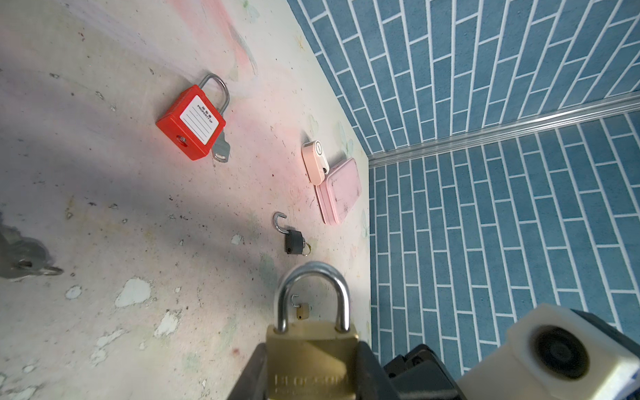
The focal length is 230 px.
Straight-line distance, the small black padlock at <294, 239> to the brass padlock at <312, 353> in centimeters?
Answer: 24.5
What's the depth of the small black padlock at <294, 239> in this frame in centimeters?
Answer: 32.3
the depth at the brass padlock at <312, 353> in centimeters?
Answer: 8.1
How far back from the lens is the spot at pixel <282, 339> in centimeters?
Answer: 8.1
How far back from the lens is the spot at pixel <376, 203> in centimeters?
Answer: 83.3
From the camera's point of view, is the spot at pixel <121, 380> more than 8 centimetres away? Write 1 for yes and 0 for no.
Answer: 1
